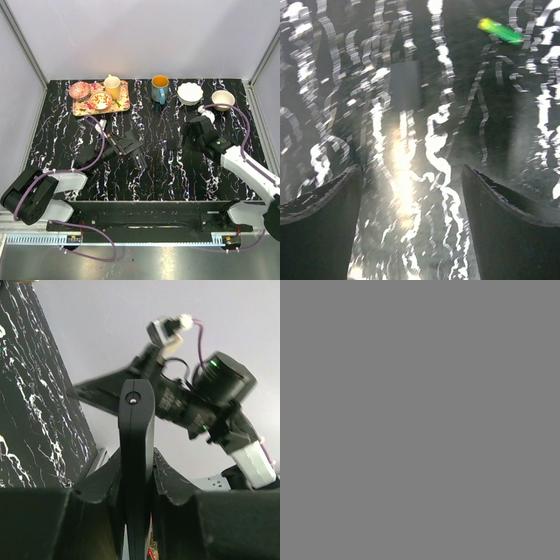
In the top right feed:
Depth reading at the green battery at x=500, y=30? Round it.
23 cm.

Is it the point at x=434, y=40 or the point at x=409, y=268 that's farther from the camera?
The point at x=409, y=268.

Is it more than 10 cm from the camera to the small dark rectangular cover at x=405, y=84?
Yep.

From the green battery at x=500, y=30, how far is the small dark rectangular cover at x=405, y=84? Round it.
12 cm.

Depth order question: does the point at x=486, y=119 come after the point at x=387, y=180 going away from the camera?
Nope.

